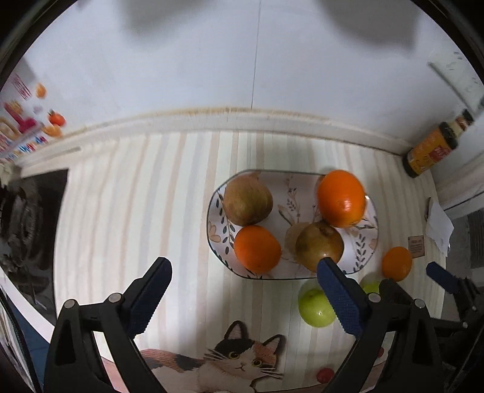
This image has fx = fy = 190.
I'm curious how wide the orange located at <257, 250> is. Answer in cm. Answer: 6.0
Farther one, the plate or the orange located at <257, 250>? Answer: plate
